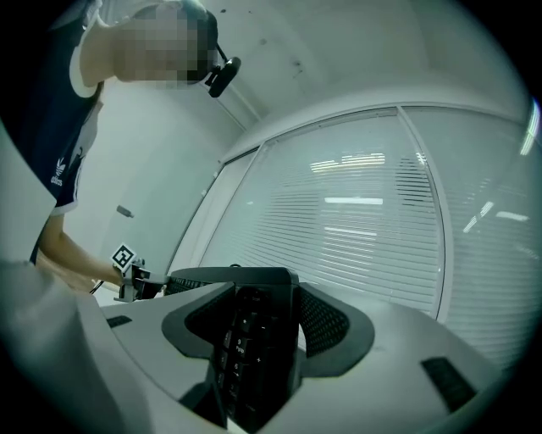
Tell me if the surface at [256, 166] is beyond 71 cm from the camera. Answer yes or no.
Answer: yes
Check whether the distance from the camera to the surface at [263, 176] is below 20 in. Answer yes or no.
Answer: no
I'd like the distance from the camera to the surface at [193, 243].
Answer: 137.2 cm
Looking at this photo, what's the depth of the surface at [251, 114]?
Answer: 207.5 cm
